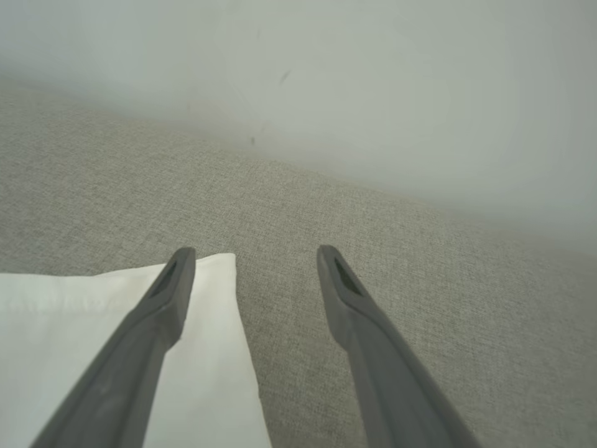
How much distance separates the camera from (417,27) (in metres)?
0.29

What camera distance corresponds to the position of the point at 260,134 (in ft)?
1.34

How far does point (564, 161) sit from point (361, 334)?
1.217 feet

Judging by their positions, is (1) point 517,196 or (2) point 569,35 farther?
(1) point 517,196

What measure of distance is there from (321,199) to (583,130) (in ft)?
0.93

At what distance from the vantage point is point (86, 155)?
191 millimetres

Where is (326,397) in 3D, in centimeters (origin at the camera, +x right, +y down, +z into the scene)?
(1.2, 6.9, 11.8)

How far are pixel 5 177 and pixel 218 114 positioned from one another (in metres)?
0.27

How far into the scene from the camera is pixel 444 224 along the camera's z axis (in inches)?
8.04

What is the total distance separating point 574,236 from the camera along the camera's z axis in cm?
38.4

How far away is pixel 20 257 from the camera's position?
13.3 centimetres

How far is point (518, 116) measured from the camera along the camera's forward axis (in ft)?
1.04

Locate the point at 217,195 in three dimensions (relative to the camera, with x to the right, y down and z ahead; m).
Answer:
(-0.050, -0.018, 0.186)

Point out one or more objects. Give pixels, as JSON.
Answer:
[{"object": "sleeve", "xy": [55, 336]}]

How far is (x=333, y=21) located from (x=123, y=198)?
10.14 inches

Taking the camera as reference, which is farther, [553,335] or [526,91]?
[526,91]

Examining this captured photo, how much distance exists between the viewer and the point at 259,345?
0.418 feet
